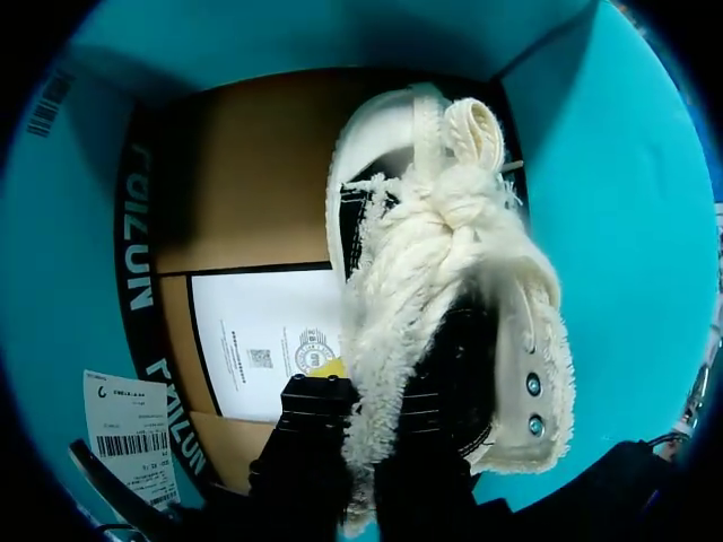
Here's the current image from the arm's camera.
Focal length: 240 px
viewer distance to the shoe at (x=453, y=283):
5.8 cm
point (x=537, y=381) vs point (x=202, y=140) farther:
Point (x=202, y=140)
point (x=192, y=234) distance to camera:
12.9 cm
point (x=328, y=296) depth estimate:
14.0 cm
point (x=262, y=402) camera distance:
14.1 cm
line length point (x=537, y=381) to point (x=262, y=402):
16.6 cm
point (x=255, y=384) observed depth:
14.0 cm
